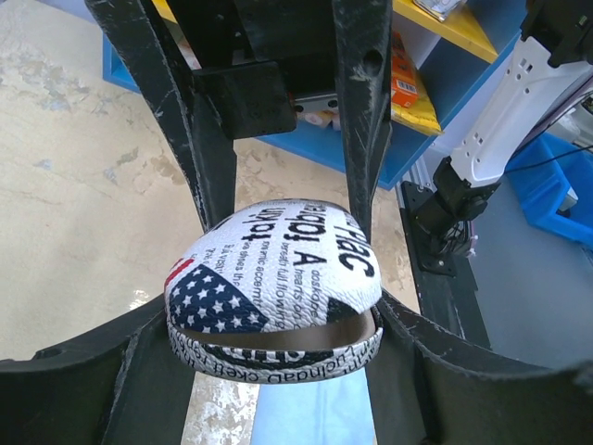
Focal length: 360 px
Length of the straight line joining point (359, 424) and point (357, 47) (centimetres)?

38.5 centimetres

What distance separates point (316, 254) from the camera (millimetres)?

95 millimetres

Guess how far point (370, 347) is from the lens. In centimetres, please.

8.9 centimetres

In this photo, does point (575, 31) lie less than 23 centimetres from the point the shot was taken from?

no

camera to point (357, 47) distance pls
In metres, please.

0.133 metres

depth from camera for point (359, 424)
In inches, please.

15.4 inches

